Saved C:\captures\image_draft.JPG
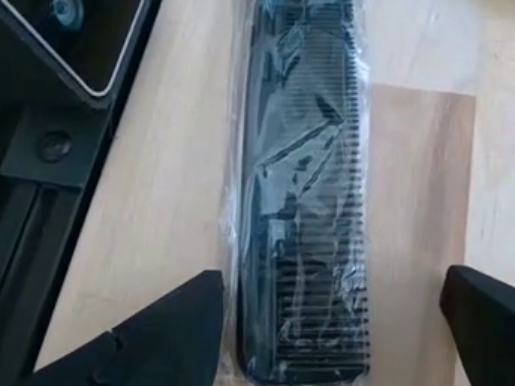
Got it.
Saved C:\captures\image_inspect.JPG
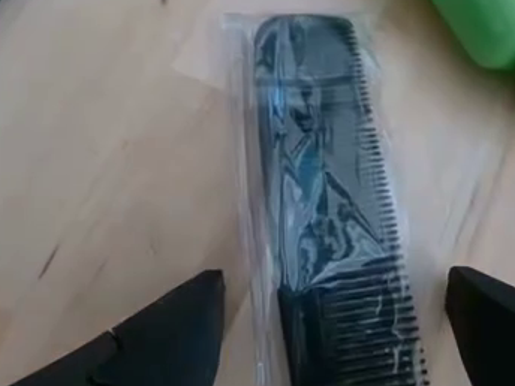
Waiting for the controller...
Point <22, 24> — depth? 111 millimeters
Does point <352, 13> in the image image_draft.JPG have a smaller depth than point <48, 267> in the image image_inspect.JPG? no
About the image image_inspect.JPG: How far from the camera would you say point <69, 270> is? 92 millimeters
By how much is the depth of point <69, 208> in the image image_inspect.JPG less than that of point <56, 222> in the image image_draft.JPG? 25 millimeters
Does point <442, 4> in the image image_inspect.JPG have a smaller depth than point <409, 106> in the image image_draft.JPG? yes
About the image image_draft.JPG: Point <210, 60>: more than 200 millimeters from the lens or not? no
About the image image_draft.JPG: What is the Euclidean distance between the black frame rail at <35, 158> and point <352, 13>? 89 millimeters
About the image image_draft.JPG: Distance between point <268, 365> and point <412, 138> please 64 millimeters
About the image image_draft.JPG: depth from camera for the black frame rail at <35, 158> 126 millimeters
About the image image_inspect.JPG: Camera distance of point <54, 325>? 92 millimeters
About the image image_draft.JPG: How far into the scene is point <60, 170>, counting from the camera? 124 millimeters
